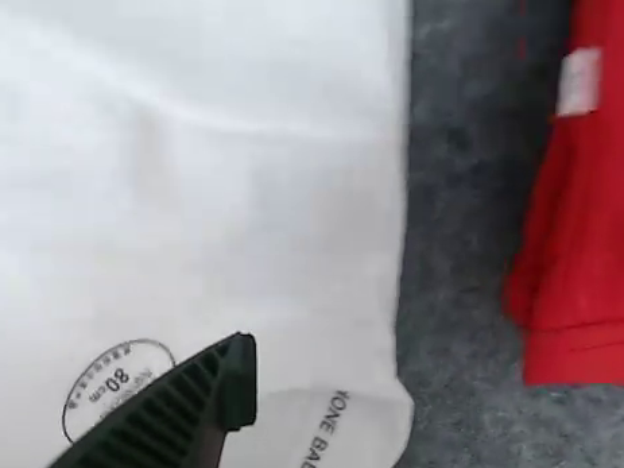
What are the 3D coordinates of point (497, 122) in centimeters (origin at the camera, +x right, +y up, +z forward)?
(5.3, 3.2, 17.6)

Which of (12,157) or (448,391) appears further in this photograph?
(448,391)

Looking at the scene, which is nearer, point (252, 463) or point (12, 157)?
point (12, 157)

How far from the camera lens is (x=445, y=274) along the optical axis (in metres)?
0.182

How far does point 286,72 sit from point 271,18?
1.4 cm

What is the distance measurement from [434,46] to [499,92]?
2.3 centimetres

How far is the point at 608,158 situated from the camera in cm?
15.4

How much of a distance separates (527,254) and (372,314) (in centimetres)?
4.8

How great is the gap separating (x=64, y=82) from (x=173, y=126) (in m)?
0.029

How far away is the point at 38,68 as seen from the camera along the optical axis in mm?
158

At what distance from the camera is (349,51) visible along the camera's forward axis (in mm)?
167

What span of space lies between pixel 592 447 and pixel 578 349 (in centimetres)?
5.5

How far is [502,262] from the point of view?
184mm

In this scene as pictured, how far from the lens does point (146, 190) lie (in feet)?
0.545

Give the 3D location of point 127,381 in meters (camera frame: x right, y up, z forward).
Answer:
(-0.054, -0.043, 0.175)

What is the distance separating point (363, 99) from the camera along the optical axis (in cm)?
17.0

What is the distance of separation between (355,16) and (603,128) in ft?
0.228

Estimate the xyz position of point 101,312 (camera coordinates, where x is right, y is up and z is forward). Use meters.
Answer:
(-0.059, -0.022, 0.170)

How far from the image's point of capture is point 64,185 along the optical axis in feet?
0.535

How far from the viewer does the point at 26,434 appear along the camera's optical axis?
0.174 metres
